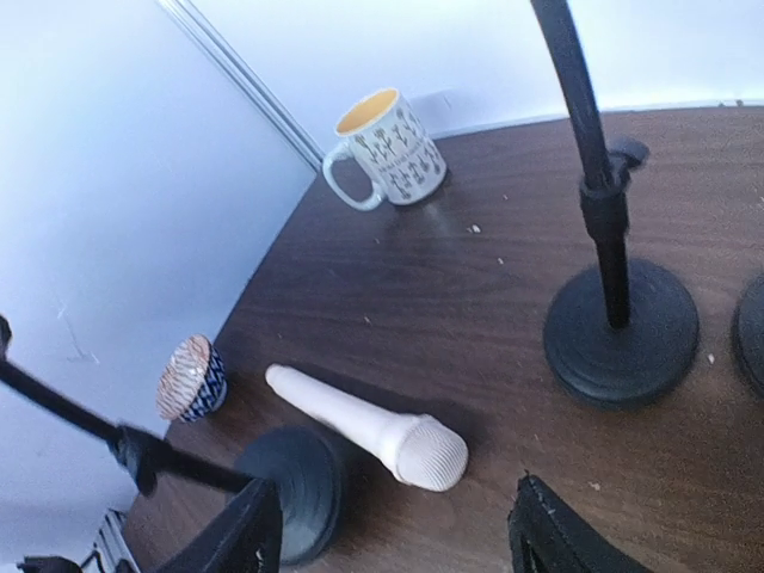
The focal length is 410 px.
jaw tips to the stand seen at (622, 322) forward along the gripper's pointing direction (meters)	0.141
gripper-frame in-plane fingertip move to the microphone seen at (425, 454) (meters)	right by 0.022, down by 0.111
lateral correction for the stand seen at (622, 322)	right
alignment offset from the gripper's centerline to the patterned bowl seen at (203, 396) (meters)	left by 0.209, down by 0.193
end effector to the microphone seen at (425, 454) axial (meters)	0.117
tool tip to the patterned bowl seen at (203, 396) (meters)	0.386
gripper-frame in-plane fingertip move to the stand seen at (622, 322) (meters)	right by 0.150, down by 0.029
